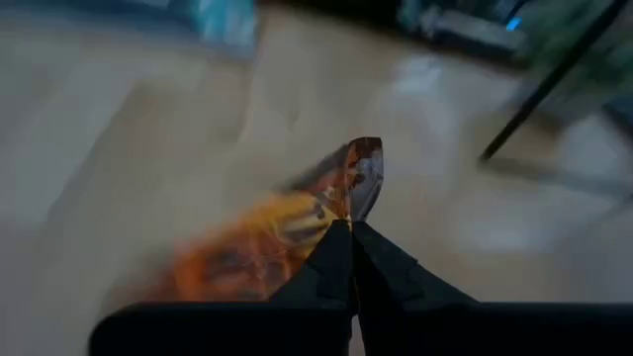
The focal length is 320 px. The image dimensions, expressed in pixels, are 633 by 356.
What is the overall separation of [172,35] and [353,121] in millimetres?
173

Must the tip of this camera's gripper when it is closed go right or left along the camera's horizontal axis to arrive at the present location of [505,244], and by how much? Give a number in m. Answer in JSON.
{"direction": "right", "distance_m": 0.116}

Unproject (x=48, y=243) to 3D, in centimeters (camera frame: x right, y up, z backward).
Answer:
(-11.9, -2.9, -14.0)

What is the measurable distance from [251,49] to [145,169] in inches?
6.52

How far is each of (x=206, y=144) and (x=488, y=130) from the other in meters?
0.262

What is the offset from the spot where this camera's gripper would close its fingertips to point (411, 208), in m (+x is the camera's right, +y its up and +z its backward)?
(0.052, -0.001, -0.106)

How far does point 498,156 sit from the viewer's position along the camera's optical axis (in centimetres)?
28.7

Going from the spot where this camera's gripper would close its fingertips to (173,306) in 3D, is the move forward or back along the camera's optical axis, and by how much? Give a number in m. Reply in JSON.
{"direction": "back", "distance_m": 0.074}

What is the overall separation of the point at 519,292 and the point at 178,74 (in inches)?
10.86

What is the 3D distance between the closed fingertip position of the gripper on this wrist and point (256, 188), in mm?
96

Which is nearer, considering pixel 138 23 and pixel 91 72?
pixel 91 72

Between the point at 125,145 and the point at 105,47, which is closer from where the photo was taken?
the point at 125,145

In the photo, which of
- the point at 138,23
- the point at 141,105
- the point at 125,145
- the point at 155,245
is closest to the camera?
the point at 155,245

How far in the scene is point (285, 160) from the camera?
213 millimetres

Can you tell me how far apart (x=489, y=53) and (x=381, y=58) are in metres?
0.216

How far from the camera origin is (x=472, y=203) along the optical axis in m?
0.235

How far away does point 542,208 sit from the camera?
254mm

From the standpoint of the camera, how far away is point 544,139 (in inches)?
13.09

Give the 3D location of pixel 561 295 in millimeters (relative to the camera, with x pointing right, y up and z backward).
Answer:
(153, -73, -201)

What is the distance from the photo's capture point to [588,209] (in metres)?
0.270

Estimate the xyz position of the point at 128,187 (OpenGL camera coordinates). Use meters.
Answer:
(-0.101, -0.005, -0.169)

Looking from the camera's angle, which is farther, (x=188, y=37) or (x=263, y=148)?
(x=188, y=37)

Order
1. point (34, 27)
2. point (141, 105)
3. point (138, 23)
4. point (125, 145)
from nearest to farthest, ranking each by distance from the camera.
point (125, 145) < point (141, 105) < point (34, 27) < point (138, 23)

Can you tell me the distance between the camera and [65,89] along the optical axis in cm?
20.2

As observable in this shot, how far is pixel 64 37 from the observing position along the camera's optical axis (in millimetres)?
236

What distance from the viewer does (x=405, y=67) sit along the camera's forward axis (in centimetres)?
35.7

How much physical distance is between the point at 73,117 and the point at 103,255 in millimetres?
98
